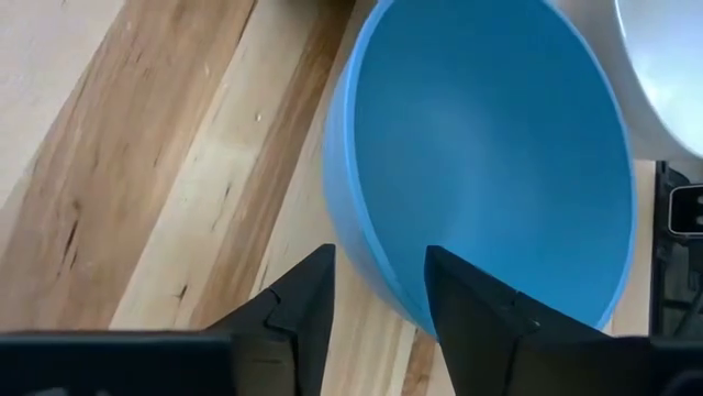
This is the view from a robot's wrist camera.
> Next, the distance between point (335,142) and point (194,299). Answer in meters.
My estimate is 0.084 m.
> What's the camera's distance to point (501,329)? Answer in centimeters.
The depth is 6.1 cm.
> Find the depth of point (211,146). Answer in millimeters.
The depth is 149 mm.
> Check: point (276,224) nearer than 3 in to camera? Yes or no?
no
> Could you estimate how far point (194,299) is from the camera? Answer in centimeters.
About 13.8 cm.
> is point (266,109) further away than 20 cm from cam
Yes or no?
no
